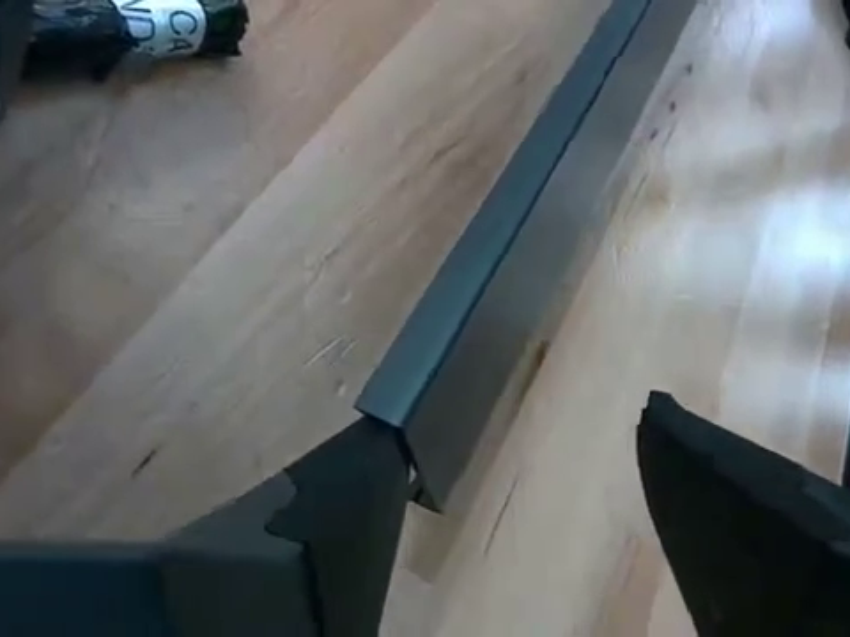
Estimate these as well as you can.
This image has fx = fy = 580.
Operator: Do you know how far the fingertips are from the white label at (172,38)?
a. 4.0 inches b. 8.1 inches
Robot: a
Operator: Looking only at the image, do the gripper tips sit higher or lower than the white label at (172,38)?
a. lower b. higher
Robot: a
